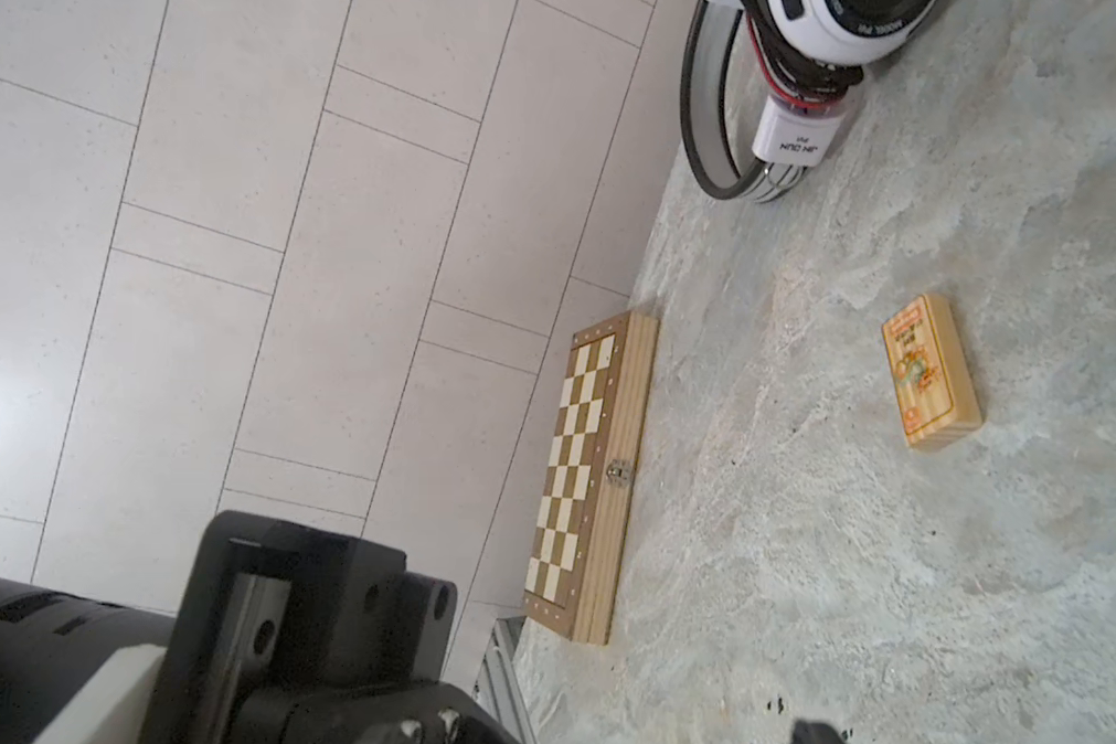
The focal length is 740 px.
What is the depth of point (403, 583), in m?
0.177
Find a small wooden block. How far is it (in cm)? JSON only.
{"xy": [935, 394], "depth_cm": 31.0}
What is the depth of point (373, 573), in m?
0.164
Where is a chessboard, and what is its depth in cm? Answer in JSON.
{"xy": [582, 523], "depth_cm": 57.9}
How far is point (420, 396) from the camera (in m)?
0.717
